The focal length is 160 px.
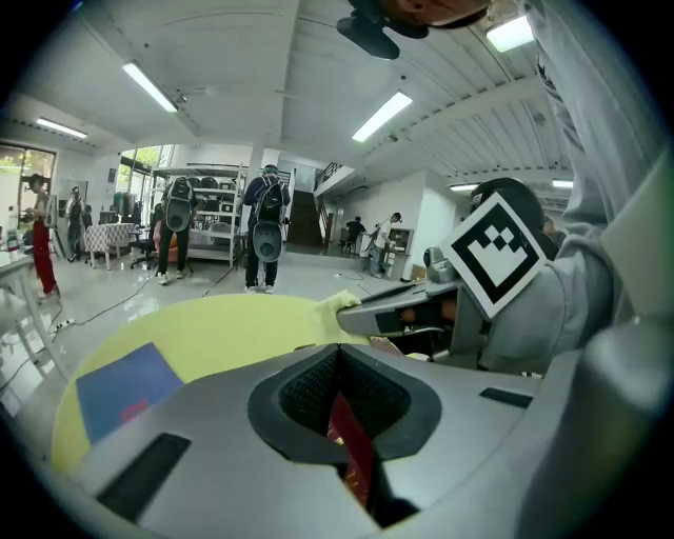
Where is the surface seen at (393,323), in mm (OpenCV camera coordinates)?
(51, 50, 133)

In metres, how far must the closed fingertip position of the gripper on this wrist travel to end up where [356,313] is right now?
0.049

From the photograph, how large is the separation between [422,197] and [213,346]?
449.6cm

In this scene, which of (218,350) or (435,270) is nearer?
(435,270)

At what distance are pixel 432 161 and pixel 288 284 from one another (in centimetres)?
412.6

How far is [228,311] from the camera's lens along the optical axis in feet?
1.076

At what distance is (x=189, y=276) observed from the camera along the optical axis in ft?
6.674

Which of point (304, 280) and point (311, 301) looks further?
point (304, 280)

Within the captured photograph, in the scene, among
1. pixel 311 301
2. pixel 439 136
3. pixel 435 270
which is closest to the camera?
pixel 435 270

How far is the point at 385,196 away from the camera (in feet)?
15.207

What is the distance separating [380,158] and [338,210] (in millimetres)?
3509

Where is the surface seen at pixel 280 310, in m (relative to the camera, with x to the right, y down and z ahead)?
(-0.143, 0.109, 0.392)

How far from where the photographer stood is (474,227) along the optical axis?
91mm

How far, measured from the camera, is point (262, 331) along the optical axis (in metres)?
0.296

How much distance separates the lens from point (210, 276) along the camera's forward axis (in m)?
2.233

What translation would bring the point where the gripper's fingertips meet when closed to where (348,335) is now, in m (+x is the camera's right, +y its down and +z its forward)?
(0.005, 0.020, 0.055)

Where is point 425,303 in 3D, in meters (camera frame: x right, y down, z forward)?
(0.075, 0.030, 0.122)

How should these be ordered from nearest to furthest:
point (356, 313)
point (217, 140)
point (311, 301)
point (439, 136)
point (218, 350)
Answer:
point (356, 313) → point (218, 350) → point (311, 301) → point (439, 136) → point (217, 140)

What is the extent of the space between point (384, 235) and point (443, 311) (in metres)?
4.153

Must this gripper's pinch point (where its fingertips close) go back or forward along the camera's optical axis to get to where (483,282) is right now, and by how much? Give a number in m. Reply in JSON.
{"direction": "back", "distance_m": 0.023}

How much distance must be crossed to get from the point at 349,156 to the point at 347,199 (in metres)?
2.750

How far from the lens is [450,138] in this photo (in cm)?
201.4

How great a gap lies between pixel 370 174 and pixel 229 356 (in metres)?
5.182

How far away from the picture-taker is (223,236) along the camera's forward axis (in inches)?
107.69

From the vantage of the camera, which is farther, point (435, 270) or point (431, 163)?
point (431, 163)

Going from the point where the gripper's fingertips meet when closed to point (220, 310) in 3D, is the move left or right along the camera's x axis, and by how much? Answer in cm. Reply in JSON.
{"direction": "left", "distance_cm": 28.2}

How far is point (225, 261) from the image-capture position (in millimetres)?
3123
